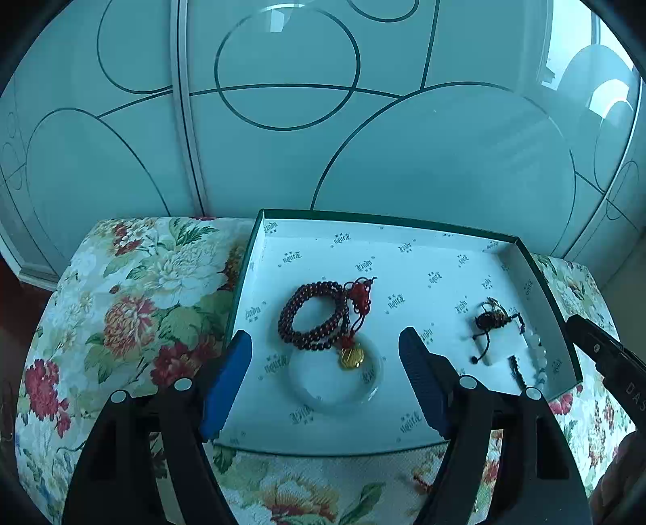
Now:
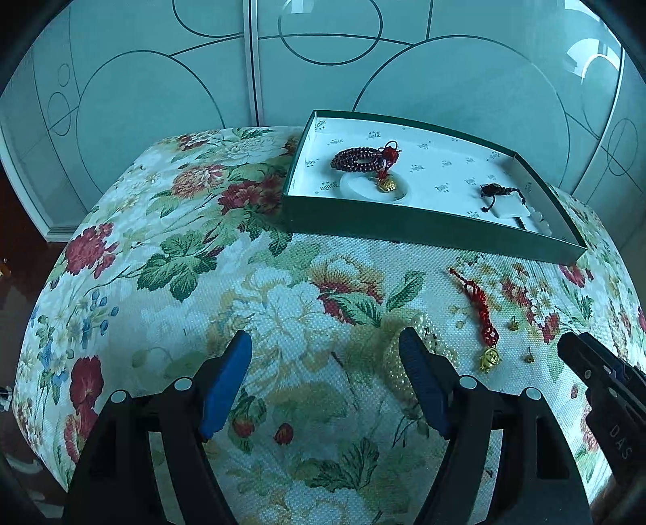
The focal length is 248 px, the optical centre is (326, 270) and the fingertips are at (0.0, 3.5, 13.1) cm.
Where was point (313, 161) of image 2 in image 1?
[257, 309]
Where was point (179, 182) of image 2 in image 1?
[110, 323]
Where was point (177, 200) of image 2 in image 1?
[111, 358]
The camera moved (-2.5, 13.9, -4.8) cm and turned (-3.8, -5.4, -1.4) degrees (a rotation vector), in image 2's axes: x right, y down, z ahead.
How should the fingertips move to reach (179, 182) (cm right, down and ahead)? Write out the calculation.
Same point in image 1: (110, 323)
Lens distortion: too large to triangulate
Estimated depth ≈ 24.2 cm
Right of the camera ≈ -17.4 cm
Down from the camera ≈ -10.3 cm
Offset = (right, down, depth) - fingertips = (-17.4, -10.3, 24.2) - (0.0, 3.5, 13.1) = (-17.4, -13.8, 11.1) cm
Is that point where the fingertips would close? no
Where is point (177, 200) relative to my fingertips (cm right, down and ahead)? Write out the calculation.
Same point in image 1: (111, 358)
Lens distortion: too large to triangulate
Estimated depth ≈ 21.9 cm
Right of the camera ≈ -15.6 cm
Down from the camera ≈ -7.3 cm
Offset = (right, down, depth) - fingertips = (-15.6, -7.3, 21.9) - (0.0, 3.5, 13.1) = (-15.6, -10.8, 8.8) cm
Is that point where the fingertips would close? no
